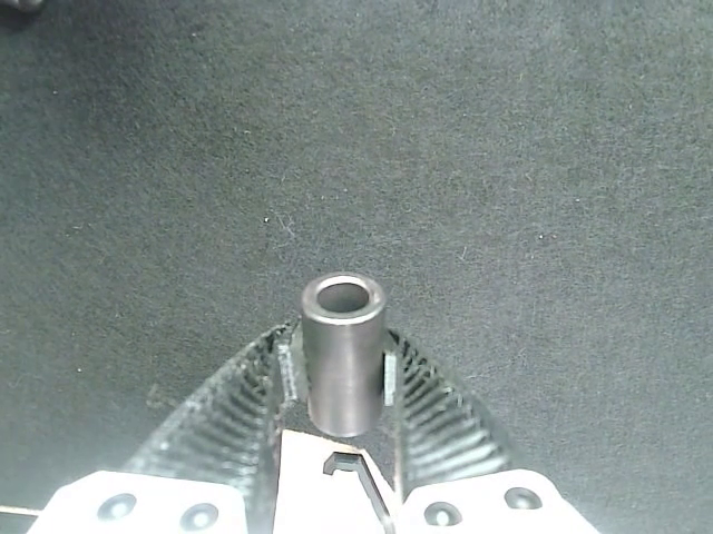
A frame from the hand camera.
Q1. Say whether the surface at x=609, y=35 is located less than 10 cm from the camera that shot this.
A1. No.

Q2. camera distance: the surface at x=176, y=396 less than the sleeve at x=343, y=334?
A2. No.

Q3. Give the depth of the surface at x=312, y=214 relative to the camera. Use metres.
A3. 0.198 m.

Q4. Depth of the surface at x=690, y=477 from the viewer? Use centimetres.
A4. 24.4 cm.

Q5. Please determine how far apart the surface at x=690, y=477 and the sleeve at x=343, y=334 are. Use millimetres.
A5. 230 mm.

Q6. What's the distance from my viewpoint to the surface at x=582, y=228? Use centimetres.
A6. 20.7 cm.

